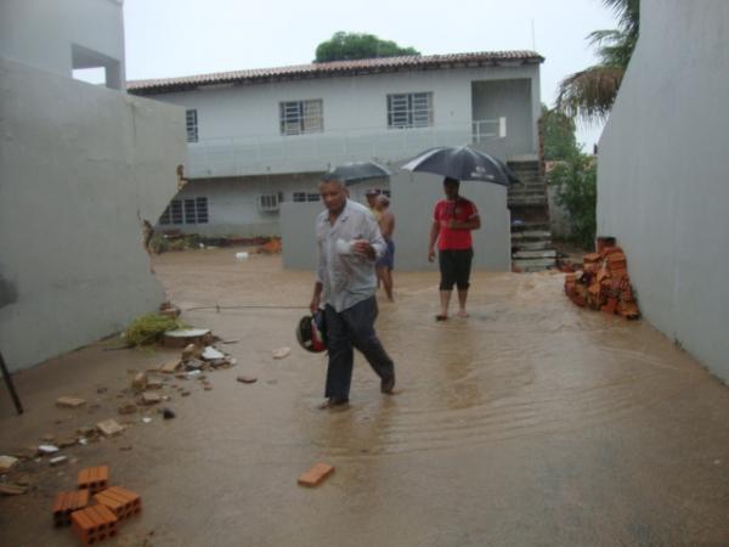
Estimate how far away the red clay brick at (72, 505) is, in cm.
353.4
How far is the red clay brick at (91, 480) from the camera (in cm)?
383.0
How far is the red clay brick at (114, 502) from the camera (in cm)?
355.3
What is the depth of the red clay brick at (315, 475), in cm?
385.0
